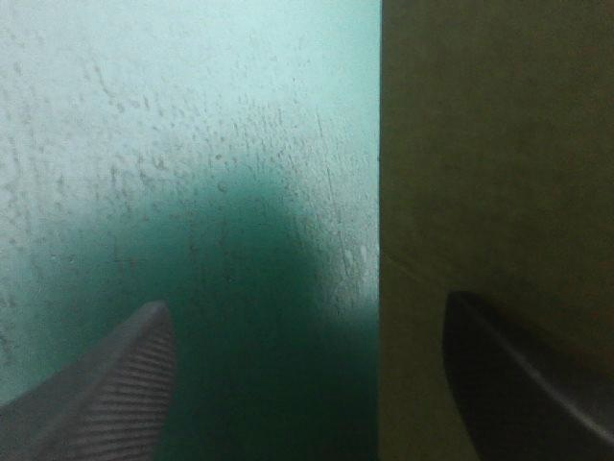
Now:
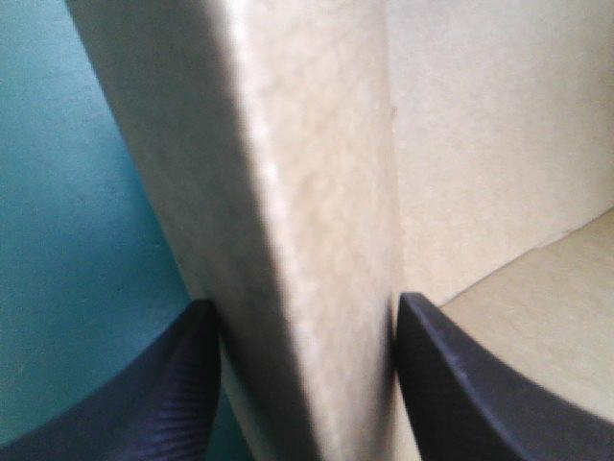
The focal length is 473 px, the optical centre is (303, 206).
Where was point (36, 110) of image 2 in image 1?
out of view
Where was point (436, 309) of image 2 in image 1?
on the gripper
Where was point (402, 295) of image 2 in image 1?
on the gripper
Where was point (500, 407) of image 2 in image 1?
on the gripper
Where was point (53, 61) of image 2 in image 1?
out of view
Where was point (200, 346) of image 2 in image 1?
on the gripper
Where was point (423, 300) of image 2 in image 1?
on the gripper
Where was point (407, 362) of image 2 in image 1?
on the gripper
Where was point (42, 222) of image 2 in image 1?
out of view
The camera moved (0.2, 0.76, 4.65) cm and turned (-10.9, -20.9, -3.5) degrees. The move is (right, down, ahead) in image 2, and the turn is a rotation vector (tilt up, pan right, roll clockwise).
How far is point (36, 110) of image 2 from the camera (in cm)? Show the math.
Same point in image 1: out of view, so can't triangulate
Depth ≈ 23.2 cm
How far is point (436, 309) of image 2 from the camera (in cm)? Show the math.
Same point in image 1: it moves with the camera, so can't triangulate
Depth ≈ 10.6 cm
